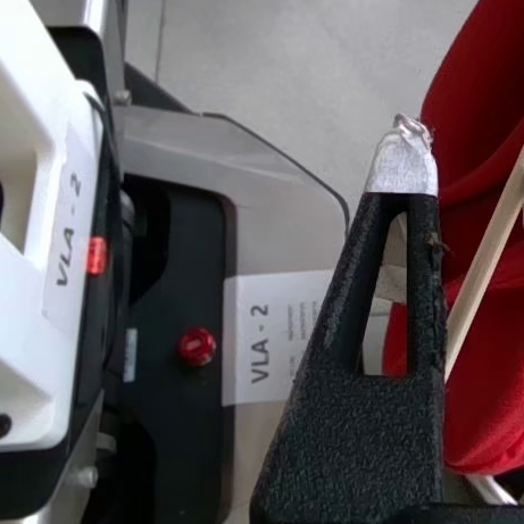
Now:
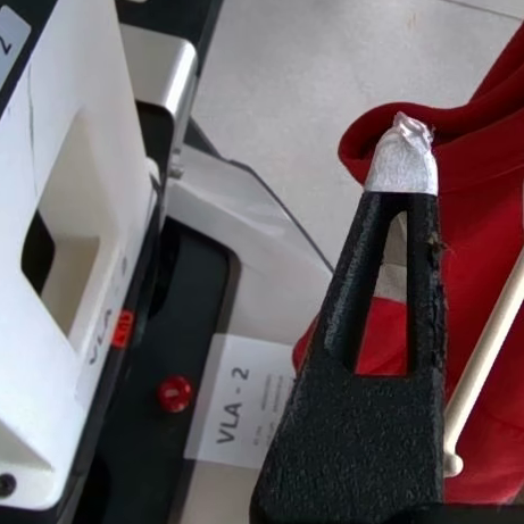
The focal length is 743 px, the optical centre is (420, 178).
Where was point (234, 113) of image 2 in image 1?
[209, 86]
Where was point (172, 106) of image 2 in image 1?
[94, 24]
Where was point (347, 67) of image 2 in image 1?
[312, 17]
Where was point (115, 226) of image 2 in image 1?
[49, 139]
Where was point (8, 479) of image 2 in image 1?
[2, 419]
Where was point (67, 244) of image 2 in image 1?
[11, 176]
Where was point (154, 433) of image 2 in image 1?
[186, 389]
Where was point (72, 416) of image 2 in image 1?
[50, 337]
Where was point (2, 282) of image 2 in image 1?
out of view
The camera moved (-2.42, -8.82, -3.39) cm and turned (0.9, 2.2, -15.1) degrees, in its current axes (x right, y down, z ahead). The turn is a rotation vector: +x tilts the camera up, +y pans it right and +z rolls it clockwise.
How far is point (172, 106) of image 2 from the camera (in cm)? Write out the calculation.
Match in image 1: (94, 24)
Lens distortion: small
Corrected for the turn = (94, 24) rotated by (-0.9, -2.2, 15.1) degrees = (112, -51)
Disparity in y = -51 - 106 = -157 px
Pixels from centre = -51 - 178 = -229 px
Depth = (focal length × move down - pixels from centre × move ahead) / disparity = (743 × (-8.82) - (-229) × (-3.39)) / (-157) = (-6553.26 - 776.31) / (-157) = -7329.57 / (-157) = 46.7 cm
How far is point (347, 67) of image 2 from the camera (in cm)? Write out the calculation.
Match in image 1: (312, 17)
Lens distortion: small
Corrected for the turn = (312, 17) rotated by (-0.9, -2.2, 15.1) degrees = (328, 2)
Disparity in y = 2 - 67 = -65 px
Pixels from centre = 2 - 178 = -176 px
Depth = (focal length × move down - pixels from centre × move ahead) / disparity = (743 × (-8.82) - (-176) × (-3.39)) / (-65) = (-6553.26 - 596.64) / (-65) = -7149.9 / (-65) = 110.0 cm
